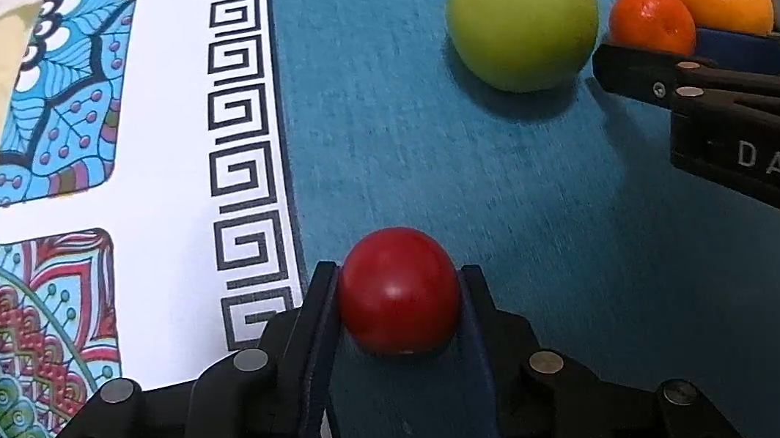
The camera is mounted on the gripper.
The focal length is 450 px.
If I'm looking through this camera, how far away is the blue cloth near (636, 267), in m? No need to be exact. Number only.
0.13

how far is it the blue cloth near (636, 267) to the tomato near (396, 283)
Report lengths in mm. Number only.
89

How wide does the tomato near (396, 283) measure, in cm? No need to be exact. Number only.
3

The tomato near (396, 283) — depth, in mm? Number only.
98

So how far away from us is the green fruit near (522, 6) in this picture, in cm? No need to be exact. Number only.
12

